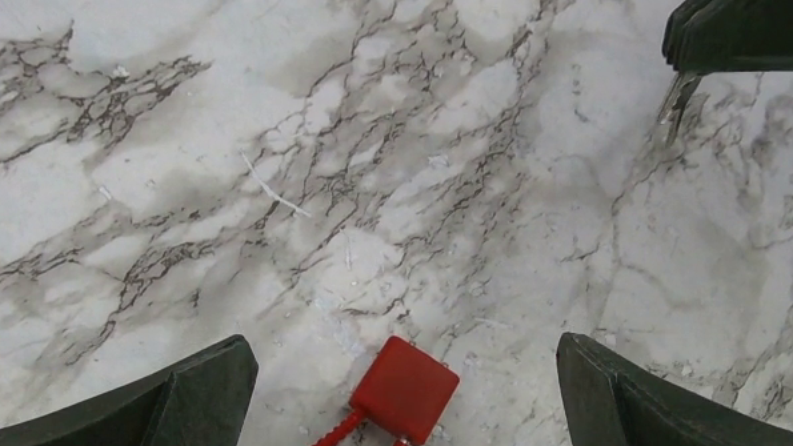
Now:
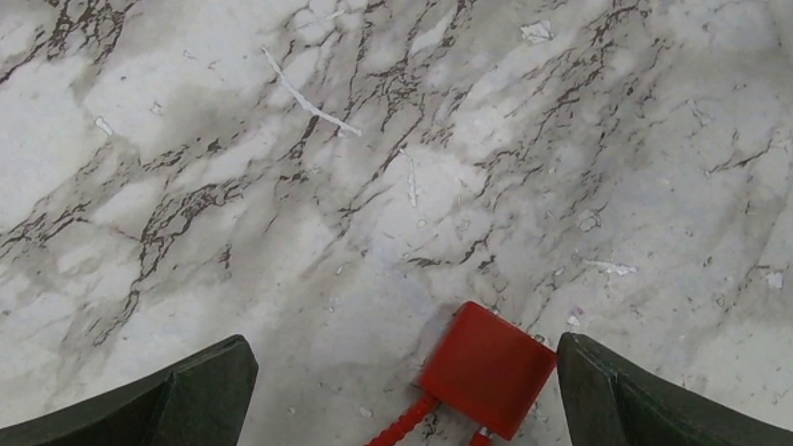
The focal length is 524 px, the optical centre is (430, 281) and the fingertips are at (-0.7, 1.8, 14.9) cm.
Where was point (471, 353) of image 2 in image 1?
[396, 374]
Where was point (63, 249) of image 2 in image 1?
[52, 283]
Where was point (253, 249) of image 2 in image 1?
[219, 294]
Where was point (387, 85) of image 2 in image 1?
[332, 185]
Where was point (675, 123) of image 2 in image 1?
[534, 227]
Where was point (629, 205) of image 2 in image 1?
[506, 280]
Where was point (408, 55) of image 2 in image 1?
[348, 166]
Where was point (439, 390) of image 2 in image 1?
[369, 404]
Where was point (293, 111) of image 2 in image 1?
[260, 196]
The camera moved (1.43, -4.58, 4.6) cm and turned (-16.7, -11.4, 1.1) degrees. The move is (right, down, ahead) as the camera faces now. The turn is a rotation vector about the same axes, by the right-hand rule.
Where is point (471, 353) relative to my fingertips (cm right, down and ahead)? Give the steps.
Match in image 1: (396, 374)
Lens distortion: small
Corrected for the turn = (396, 374) rotated by (16.7, 11.4, -1.1) degrees = (502, 219)
Disparity in y = 219 − 353 = -134 px
Pixels from centre = 219 − 281 = -62 px
Depth = (focal length × move down − pixels from centre × move ahead) ÷ disparity = (524 × (-4.58) − (-62) × 4.6) ÷ (-134) = (-2399.92 − (-285.2)) ÷ (-134) = -2114.72 ÷ (-134) = 15.8 cm
Right of the camera = (x − centre x) × depth ÷ focal length = (471 − 430) × 15.8 ÷ 524 = 1.2 cm
Down from the camera = (y − centre y) × depth ÷ focal length = (353 − 281) × 15.8 ÷ 524 = 2.2 cm
Offset = (right, down, depth) − fingertips = (1.2, 2.2, 15.8) − (-0.7, 1.8, 14.9) = (1.9, 0.4, 0.9) cm
Between the fingers? yes
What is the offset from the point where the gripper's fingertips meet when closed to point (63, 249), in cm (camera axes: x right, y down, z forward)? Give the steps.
Match in image 1: (52, 283)
Lens distortion: small
Corrected for the turn = (52, 283) rotated by (16.7, 11.4, -1.1) degrees = (181, 140)
Disparity in x = 181 − 63 = 118 px
Pixels from centre = 181 − 430 = -249 px
Depth = (focal length × move right − pixels from centre × move ahead) ÷ disparity = (524 × 1.43 − (-249) × 4.6) ÷ 118 = (749.32 − (-1145.4)) ÷ 118 = 1894.72 ÷ 118 = 16.1 cm
Right of the camera = (x − centre x) × depth ÷ focal length = (63 − 430) × 16.1 ÷ 524 = -11.3 cm
Down from the camera = (y − centre y) × depth ÷ focal length = (249 − 281) × 16.1 ÷ 524 = -1.0 cm
Offset = (right, down, depth) − fingertips = (-11.3, -1.0, 16.1) − (-0.7, 1.8, 14.9) = (-10.6, -2.8, 1.2) cm
Between the fingers? no
